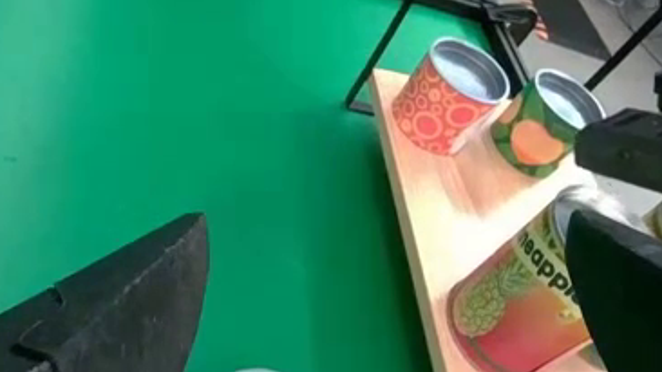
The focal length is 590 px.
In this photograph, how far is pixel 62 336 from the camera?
6.4 centimetres

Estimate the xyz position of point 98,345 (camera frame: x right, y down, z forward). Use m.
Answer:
(-0.026, 0.018, 0.069)

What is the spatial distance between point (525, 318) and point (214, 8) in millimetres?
355

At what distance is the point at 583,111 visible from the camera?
43.8 cm

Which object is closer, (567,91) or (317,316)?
(317,316)

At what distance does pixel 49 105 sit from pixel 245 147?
12.7 cm

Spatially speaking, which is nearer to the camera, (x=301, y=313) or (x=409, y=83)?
(x=301, y=313)

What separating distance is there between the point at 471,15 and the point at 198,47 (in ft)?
1.135

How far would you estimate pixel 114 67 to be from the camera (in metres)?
0.414

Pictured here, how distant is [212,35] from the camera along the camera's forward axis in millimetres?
475

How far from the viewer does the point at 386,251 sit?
16.18 inches

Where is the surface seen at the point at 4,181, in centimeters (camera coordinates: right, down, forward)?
(-18.1, -0.3, 33.2)

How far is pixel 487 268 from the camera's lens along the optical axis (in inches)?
12.96

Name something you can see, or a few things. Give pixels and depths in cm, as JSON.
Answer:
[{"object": "tall pineapple-labelled tin", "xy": [518, 306], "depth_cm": 30.1}]

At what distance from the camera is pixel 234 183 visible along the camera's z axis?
0.395 meters

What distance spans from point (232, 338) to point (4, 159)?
16.5 centimetres

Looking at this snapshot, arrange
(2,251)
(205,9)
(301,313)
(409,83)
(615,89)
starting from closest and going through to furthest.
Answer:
(2,251) < (301,313) < (409,83) < (205,9) < (615,89)

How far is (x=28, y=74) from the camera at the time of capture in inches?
15.00
